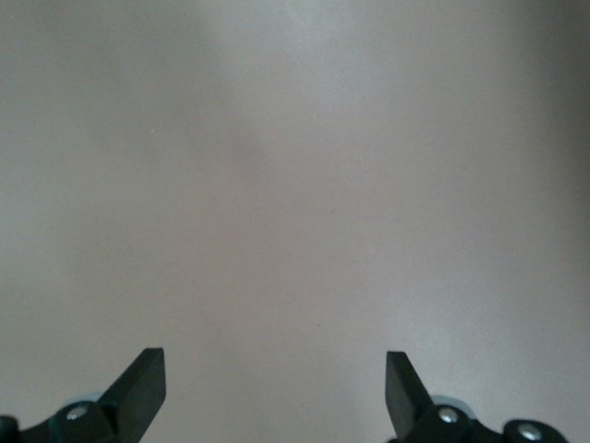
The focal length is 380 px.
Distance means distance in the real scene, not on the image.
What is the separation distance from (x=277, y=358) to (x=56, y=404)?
0.915 ft

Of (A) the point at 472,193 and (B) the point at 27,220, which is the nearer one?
(A) the point at 472,193

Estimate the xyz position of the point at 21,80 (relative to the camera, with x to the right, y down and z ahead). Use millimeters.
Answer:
(-307, -159, 427)

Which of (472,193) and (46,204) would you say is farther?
(46,204)

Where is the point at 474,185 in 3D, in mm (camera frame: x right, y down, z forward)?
(198, -40, 410)

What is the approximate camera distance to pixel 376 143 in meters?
0.412

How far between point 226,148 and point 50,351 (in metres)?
0.326

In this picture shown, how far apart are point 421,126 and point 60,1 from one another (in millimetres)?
418

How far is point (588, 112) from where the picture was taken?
1.299 feet

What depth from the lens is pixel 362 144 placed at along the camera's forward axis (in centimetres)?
41.3

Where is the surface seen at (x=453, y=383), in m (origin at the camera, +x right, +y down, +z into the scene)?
(0.184, 0.188, 0.432)

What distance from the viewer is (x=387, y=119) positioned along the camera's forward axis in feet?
1.340

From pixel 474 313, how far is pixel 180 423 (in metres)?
0.371

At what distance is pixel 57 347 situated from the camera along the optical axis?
0.455m

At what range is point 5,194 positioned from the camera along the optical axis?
1.447 ft

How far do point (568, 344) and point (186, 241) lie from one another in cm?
45.2

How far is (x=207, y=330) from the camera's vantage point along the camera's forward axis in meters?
0.442

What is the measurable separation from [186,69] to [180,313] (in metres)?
0.276

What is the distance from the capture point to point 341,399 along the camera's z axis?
1.448 ft

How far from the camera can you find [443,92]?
1.320 ft

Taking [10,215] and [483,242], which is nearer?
[483,242]
